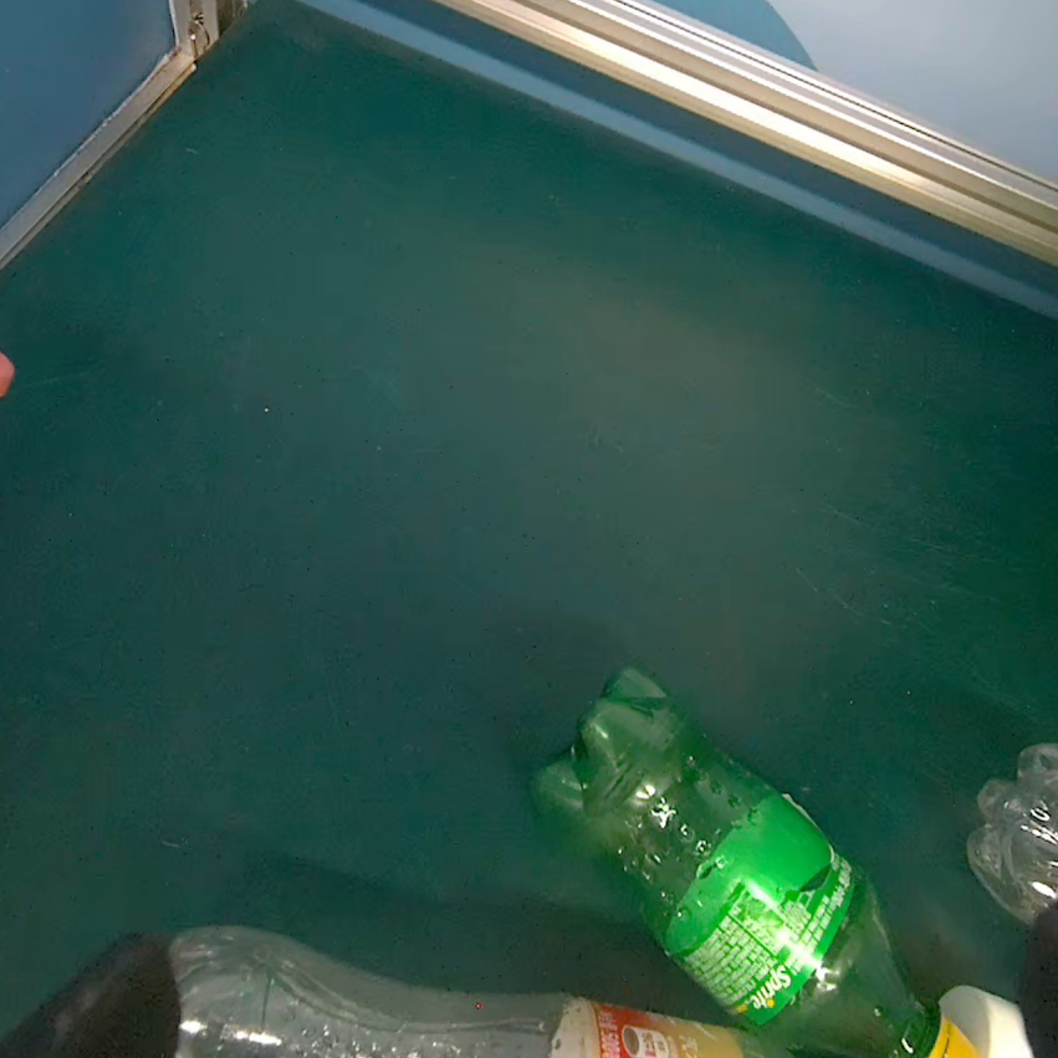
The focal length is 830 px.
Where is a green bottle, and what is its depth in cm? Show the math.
Position in the image: (763, 909)
Edge pixels: (700, 983), (833, 850)
Size in pixels = sqrt((833 - 700)**2 + (983 - 850)**2) = 188 px
True size ~ 5.6 cm
Depth = focal length * true size / size in pixels = 830 * 5.6 / 188 = 24.7 cm
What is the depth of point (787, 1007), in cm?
25.1
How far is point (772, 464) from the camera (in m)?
0.413
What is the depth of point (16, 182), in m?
0.405
